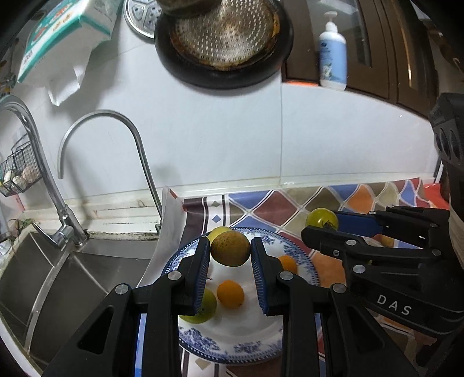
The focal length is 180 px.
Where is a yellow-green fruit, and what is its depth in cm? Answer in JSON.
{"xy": [231, 246], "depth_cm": 11.1}
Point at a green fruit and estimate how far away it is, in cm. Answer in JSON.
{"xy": [321, 217], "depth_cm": 12.9}
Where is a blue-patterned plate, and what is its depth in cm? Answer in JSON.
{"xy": [240, 335], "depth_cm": 15.8}
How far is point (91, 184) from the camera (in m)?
0.347
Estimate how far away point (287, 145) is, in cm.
31.6
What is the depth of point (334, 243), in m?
0.104
